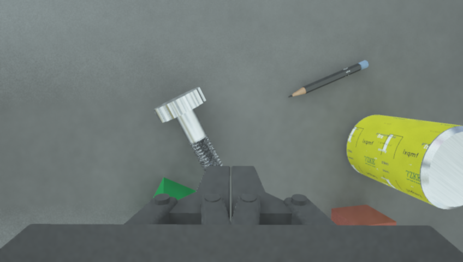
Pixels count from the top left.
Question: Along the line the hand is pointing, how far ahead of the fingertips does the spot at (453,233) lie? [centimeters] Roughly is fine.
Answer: Approx. 24cm.

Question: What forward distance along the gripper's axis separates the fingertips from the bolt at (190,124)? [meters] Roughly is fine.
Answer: Approx. 0.15m.

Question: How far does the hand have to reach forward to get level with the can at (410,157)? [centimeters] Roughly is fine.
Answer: Approx. 13cm.

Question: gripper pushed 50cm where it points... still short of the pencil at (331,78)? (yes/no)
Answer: No.

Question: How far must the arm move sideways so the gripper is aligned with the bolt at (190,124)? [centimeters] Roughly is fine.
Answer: 4cm left.

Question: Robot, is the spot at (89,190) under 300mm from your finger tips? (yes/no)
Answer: Yes.

